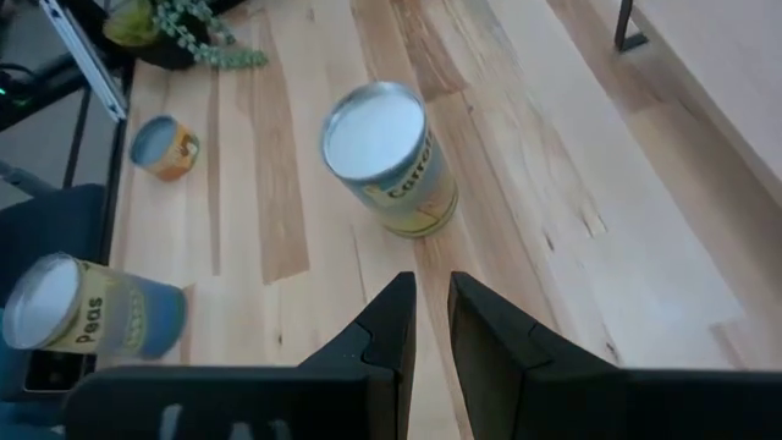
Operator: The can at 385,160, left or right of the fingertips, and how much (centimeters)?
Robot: left by 1.8 centimeters
